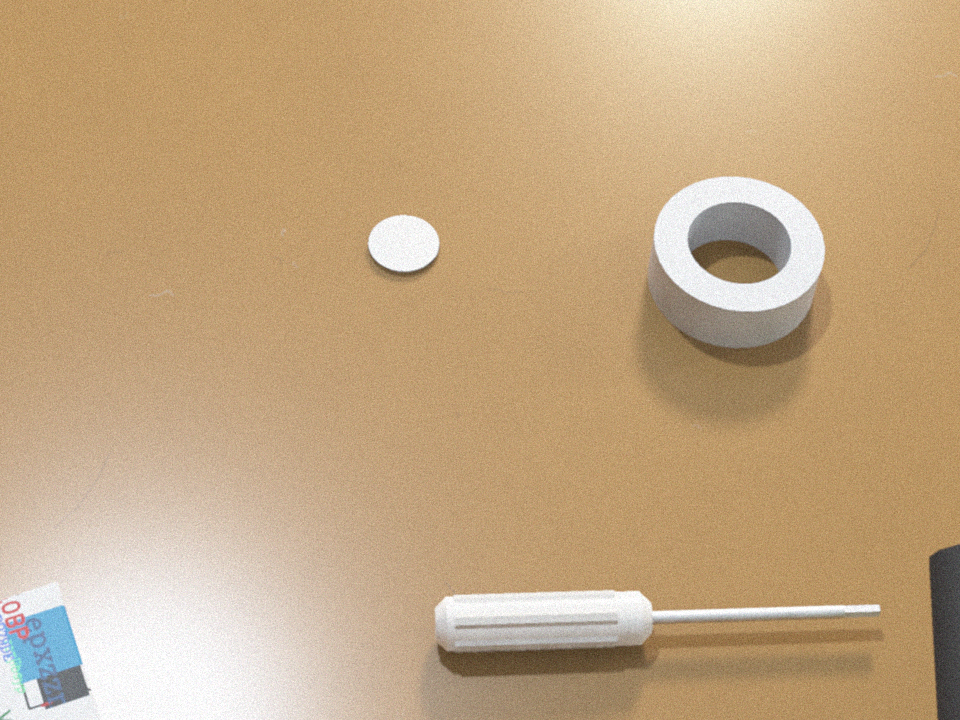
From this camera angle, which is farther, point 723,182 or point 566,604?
point 723,182

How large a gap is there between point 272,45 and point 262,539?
0.191 metres

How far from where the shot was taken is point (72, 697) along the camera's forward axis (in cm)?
51.1

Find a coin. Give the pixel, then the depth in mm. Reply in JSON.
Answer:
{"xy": [403, 245], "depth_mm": 631}

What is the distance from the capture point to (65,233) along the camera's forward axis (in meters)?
0.631

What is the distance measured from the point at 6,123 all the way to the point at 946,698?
382 millimetres

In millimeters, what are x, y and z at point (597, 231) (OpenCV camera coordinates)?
(37, -41, 640)

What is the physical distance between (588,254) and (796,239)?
65 mm

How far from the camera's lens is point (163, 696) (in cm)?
54.2

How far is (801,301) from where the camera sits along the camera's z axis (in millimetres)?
609

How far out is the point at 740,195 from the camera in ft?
2.052

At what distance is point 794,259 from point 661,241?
0.133 ft

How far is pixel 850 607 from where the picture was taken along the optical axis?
1.822 ft

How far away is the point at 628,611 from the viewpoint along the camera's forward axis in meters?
0.546

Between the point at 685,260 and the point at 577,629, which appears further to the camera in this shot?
the point at 685,260

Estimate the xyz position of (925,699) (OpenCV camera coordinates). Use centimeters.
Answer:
(12.2, 9.3, 55.1)

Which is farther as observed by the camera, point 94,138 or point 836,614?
point 94,138

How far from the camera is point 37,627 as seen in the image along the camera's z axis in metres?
0.522
